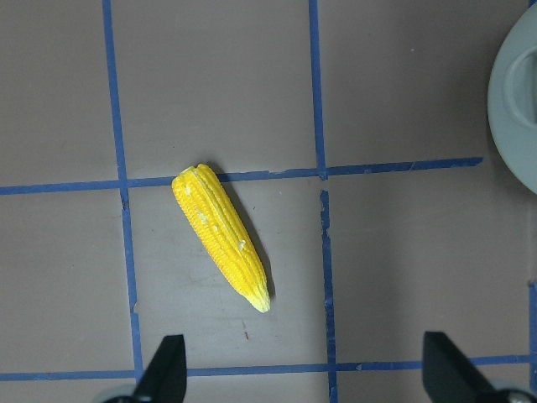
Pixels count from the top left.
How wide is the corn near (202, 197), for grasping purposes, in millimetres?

48

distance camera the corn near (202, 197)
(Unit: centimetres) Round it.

42

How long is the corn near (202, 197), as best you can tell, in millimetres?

184

